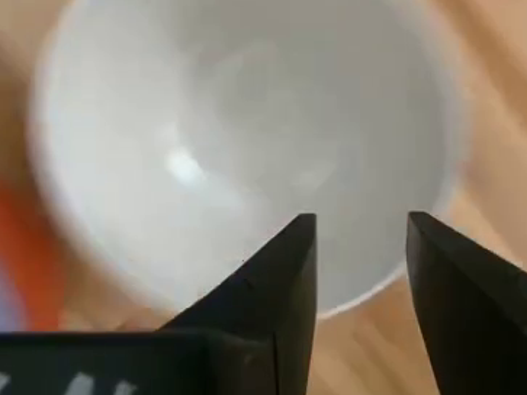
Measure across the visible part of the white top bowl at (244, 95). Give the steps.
Real size ~ 15.2 cm
Opposite edges: (34, 104), (458, 125)
Apparent size = sqrt((458 - 34)**2 + (125 - 104)**2) = 425 px
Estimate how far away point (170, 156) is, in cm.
24.7
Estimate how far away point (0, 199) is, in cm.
23.4
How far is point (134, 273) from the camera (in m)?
0.189
